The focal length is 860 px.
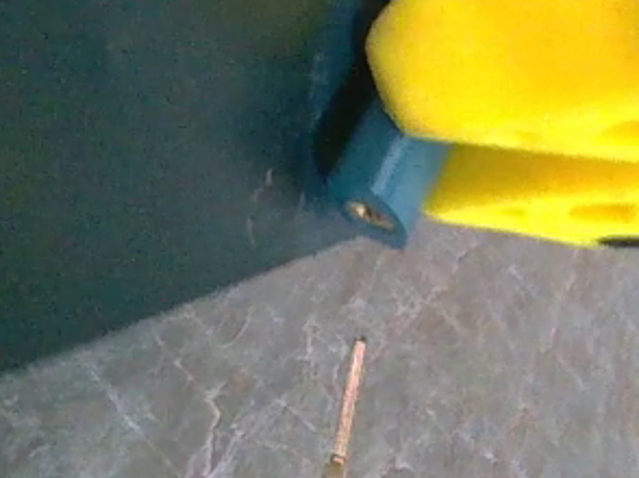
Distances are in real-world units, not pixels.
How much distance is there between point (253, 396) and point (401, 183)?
0.127 meters

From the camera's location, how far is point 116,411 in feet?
0.625

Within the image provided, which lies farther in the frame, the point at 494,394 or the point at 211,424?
the point at 494,394

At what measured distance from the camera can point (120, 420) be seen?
190 millimetres

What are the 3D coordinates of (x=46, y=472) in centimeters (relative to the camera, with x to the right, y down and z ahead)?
(-5.5, 4.7, 17.2)

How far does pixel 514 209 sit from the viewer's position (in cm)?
12.6

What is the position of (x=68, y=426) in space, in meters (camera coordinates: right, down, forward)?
(-0.053, 0.040, 0.180)

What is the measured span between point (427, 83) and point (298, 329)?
0.152 m

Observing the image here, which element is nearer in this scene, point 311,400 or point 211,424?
point 211,424

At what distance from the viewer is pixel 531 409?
0.323 meters

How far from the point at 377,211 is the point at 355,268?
0.556 feet

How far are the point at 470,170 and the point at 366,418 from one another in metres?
0.146

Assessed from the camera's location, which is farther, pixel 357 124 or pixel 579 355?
pixel 579 355

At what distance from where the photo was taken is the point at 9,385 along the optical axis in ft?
0.571

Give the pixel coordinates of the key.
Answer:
(346, 420)

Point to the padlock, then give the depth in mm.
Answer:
[368,161], 107 mm

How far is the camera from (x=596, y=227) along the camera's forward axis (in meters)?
0.130

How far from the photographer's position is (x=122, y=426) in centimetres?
19.0

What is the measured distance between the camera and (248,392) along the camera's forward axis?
0.222 meters
